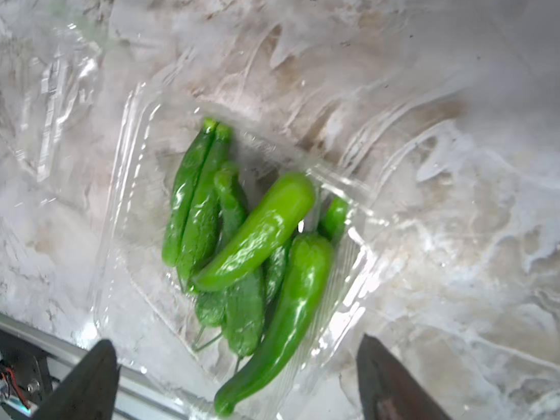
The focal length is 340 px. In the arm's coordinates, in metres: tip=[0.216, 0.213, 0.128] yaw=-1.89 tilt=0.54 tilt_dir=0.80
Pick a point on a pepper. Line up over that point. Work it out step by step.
Pepper: at (311, 256)
Where the gripper would land: (332, 219)
Error right in the image ≈ -0.004 m
Error up in the image ≈ -0.011 m
Image right, in the arm's axes = (cos(yaw), sin(yaw)) = (cos(-1.89), sin(-1.89)) = (-0.314, -0.949)
Image up, in the arm's axes = (-sin(yaw), cos(yaw)) = (0.949, -0.314)
Move = error right × image right + error up × image up = -0.004 × (-0.314, -0.949) + (-0.011) × (0.949, -0.314) = (-0.009, 0.007) m
New position = tip + move = (0.216, 0.213) + (-0.009, 0.007) = (0.207, 0.220) m
Distance to move = √((-0.009)² + 0.007²) = 0.011 m
Lined up already (within 0.02 m)? 0.011 < 0.02, so yes
